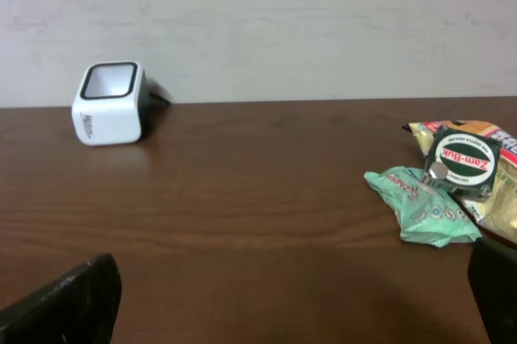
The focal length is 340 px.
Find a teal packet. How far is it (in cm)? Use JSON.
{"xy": [435, 224], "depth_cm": 30.7}
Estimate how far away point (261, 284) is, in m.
0.29
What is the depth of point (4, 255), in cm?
31.9
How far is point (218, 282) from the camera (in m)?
0.29
